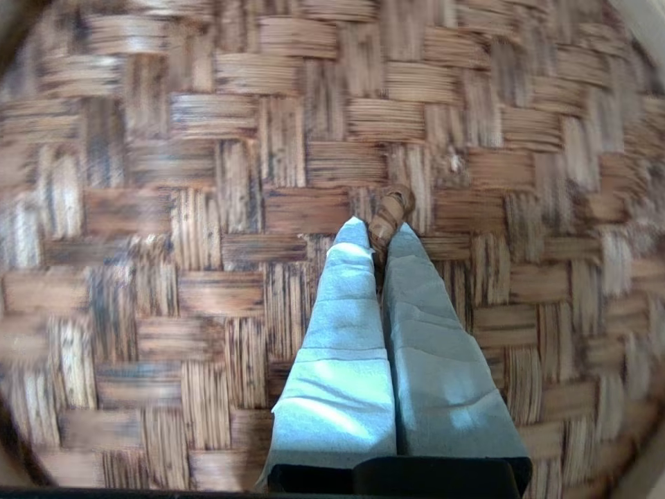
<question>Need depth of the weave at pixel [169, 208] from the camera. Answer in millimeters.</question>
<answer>139 mm</answer>
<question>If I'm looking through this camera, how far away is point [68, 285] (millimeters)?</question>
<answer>137 mm</answer>
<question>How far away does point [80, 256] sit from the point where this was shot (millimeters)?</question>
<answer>137 mm</answer>
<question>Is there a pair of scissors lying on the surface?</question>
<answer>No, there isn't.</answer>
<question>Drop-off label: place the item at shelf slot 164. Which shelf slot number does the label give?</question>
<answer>Slot 164.</answer>
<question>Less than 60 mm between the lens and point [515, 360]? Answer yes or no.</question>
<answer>no</answer>
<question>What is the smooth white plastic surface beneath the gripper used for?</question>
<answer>The surface isn't smooth white plastic; it is a brown woven one.</answer>
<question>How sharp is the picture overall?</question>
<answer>Somewhat soft and grainy.</answer>
